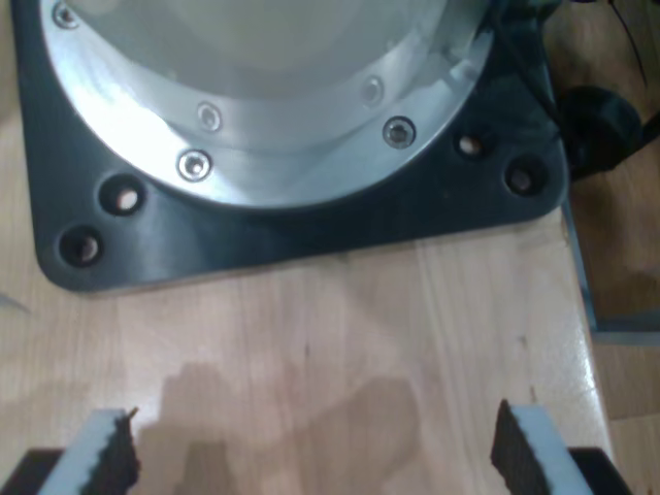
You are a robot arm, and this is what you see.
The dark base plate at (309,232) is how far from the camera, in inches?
Estimated at 6.8 in.
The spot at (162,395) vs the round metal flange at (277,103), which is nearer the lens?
It's the round metal flange at (277,103).
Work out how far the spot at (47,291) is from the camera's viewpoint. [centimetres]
It's 17.4 cm away.
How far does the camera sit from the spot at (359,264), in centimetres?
The camera is 17.6 cm from the spot at (359,264).
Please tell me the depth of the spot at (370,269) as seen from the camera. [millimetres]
I'd say 176 mm.
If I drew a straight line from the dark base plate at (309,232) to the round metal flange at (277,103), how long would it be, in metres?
They're about 0.040 m apart.
